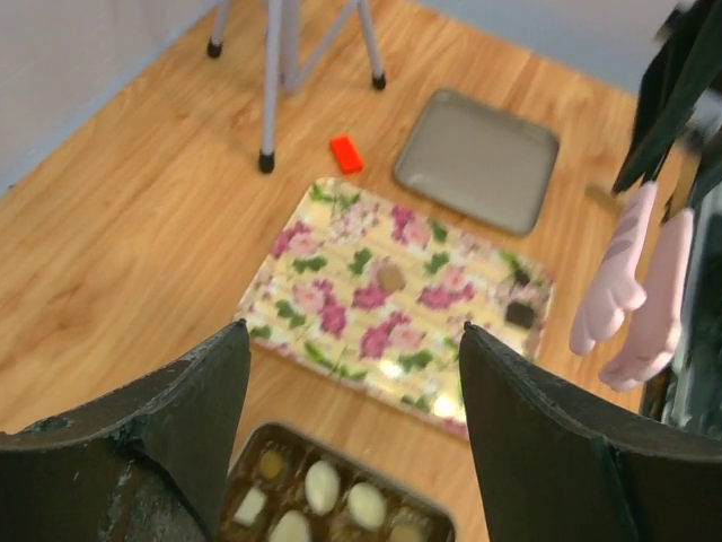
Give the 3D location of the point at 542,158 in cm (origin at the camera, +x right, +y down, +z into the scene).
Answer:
(24.0, -14.9, 64.7)

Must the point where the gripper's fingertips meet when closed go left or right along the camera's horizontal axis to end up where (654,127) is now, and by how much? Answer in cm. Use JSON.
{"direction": "right", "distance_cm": 13.7}

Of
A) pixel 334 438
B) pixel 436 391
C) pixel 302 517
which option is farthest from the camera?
pixel 436 391

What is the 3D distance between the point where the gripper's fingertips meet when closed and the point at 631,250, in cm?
10.2

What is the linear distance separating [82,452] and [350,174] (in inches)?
21.89

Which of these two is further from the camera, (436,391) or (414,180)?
(414,180)

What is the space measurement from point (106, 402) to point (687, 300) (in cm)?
65.2

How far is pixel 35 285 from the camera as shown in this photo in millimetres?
478

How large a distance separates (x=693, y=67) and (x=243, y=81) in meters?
0.555

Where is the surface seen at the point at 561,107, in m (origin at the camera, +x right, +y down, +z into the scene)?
(0.288, -0.235, 0.704)

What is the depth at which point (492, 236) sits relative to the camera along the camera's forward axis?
1.904ft

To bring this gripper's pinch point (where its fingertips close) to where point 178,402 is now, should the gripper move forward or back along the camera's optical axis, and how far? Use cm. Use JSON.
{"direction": "back", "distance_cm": 6.2}

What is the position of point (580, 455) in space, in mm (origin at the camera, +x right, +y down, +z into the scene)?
(32, 27, 70)

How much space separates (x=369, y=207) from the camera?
22.50 inches

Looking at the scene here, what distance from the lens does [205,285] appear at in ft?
1.650

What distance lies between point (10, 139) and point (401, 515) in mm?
544

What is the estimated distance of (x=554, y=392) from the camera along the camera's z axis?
9.4 centimetres

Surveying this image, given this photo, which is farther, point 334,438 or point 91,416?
point 334,438

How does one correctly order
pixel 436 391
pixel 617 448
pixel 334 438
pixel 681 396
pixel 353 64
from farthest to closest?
pixel 353 64 > pixel 681 396 > pixel 436 391 > pixel 334 438 > pixel 617 448

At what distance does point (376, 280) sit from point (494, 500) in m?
0.418

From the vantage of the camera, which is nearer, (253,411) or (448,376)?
(253,411)

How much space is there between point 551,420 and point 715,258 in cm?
65.1

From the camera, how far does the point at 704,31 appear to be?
20.2cm

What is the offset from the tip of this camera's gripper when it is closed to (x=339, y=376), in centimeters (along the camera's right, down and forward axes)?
(-1.9, 8.3, 32.0)

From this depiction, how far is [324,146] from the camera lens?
612 mm

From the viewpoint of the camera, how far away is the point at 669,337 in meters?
0.154

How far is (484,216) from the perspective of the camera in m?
0.588
